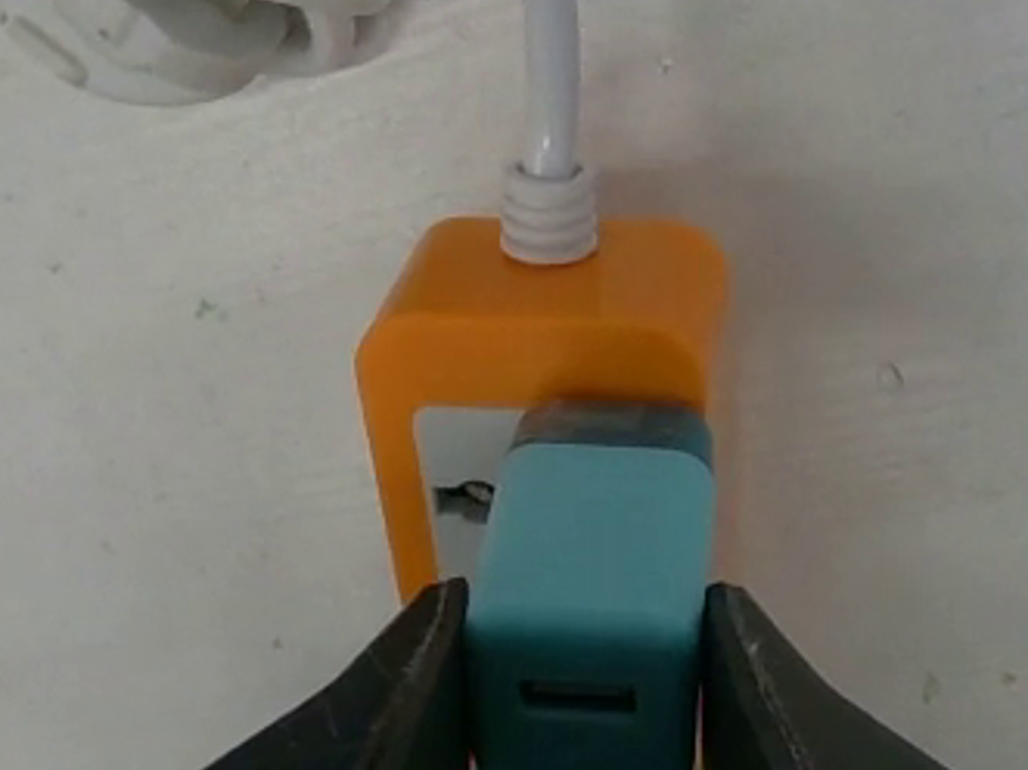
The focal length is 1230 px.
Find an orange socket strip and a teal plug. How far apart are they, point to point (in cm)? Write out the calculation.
Orange socket strip: at (473, 327), depth: about 15.9 cm
Teal plug: at (585, 606), depth: about 13.4 cm
Gap across the image: about 3.7 cm
Depth gap = 15.9 - 13.4 = 2.5 cm
Total distance = sqrt(gap across the image^2 + depth gap^2) = sqrt(3.7^2 + 2.5^2) = 4.5 cm
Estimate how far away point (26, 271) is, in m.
0.24
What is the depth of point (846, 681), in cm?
24.3
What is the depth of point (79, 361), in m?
0.25
